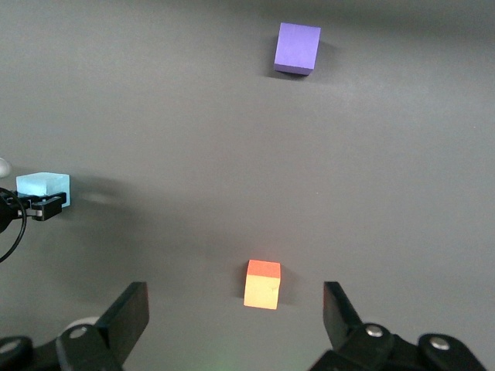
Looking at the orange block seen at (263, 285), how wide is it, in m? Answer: 0.061 metres.
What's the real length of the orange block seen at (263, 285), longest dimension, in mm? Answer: 85 millimetres.
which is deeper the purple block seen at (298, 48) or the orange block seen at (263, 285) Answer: The orange block.
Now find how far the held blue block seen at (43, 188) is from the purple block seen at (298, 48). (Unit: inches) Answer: 19.5 inches.
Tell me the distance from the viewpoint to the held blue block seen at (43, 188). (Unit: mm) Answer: 526 millimetres.
